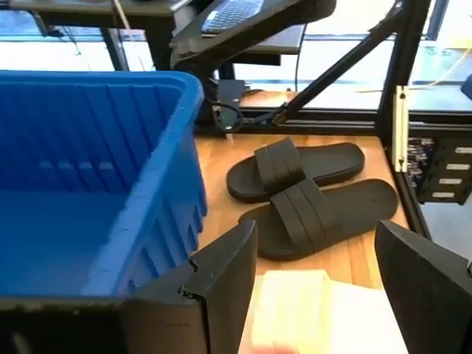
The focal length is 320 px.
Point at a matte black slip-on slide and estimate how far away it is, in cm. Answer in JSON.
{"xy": [283, 163], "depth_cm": 50.0}
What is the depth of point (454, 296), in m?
0.062
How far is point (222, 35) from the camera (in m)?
0.552
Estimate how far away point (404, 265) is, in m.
0.082
